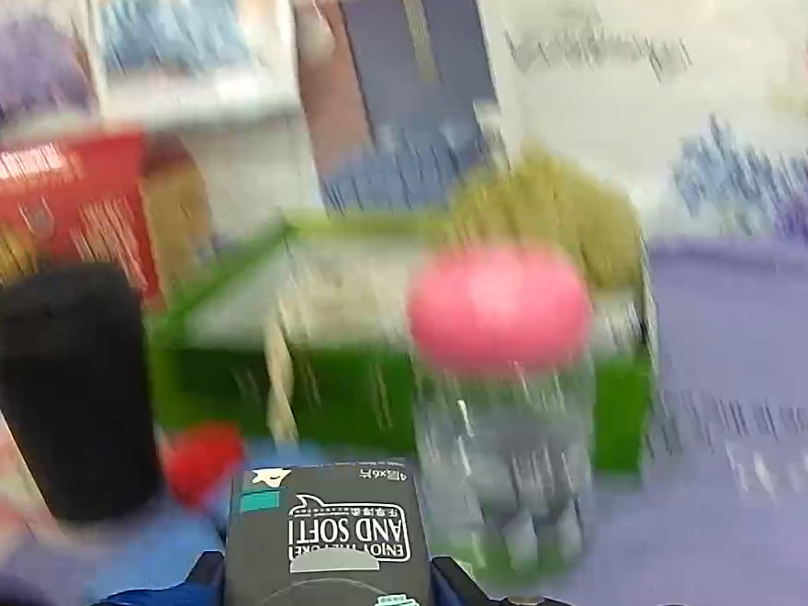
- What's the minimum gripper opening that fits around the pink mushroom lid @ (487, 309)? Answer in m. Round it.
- 0.06 metres or so.
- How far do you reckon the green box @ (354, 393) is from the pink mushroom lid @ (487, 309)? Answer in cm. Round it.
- The distance is about 13 centimetres.
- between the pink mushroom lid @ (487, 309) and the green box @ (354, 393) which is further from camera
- I think the green box.
